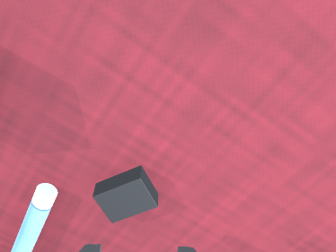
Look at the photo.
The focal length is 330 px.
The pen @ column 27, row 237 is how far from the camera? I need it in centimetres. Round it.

16 cm

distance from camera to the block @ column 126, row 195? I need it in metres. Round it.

0.15 m

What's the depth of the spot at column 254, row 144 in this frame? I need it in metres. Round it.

0.16 m

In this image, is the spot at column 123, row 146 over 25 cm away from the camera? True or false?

False

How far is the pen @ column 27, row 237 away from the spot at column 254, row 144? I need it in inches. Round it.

5 in

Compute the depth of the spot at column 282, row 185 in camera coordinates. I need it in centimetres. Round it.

17 cm

